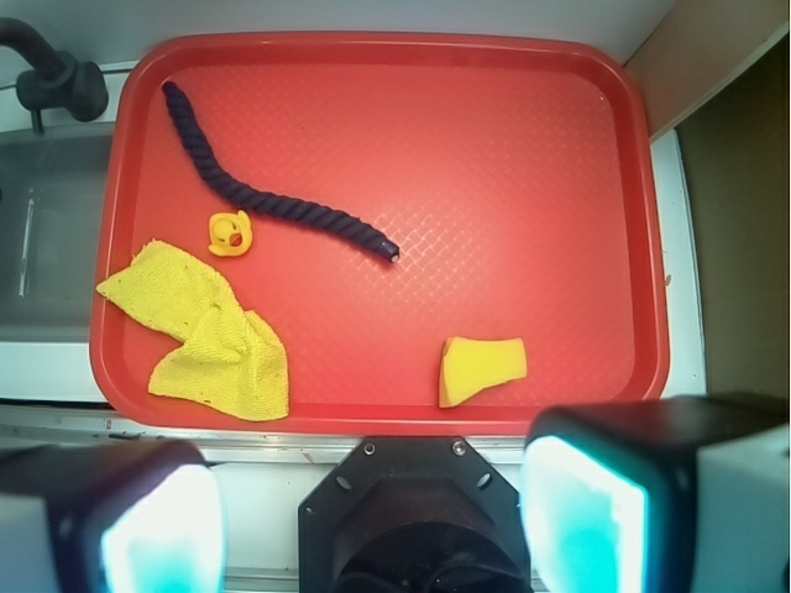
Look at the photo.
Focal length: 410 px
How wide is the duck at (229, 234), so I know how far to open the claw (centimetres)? Around 3.0 cm
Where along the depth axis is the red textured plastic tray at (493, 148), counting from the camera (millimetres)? Around 307 mm
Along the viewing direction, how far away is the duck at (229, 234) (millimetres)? Around 281 mm
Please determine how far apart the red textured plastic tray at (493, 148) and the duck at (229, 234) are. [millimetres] Around 206 mm
